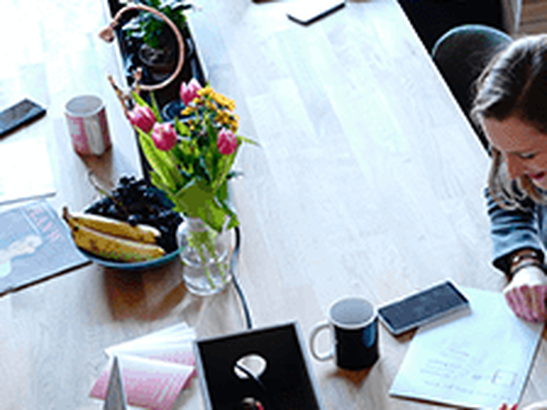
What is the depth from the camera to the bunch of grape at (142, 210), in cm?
210.7
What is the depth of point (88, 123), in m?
2.319
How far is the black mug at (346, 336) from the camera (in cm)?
174.4
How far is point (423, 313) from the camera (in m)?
1.856
